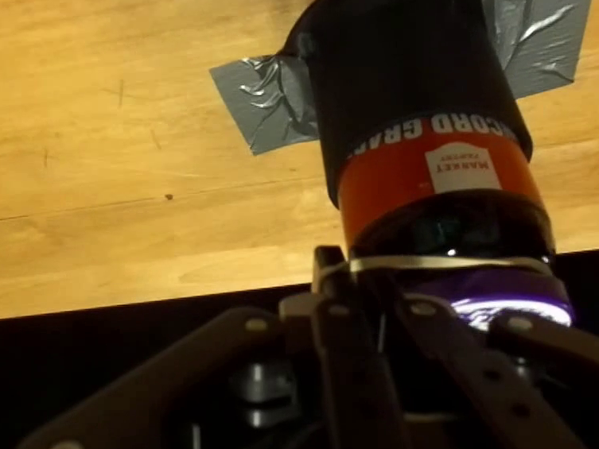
Input: Give the pixel coordinates of a jar.
Output: [406, 182]
Input: distance from camera to the spot at [44, 206]?
Output: about 13.7in
Input: How far does the camera sit from the table near [48, 104]?
Output: about 10.8in
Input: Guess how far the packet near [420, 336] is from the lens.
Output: I can't tell, because I don't see any packet.
Input: Which is closer to where the photo was taken from, the spot at [138, 238] or the spot at [426, 86]?
Output: the spot at [426, 86]
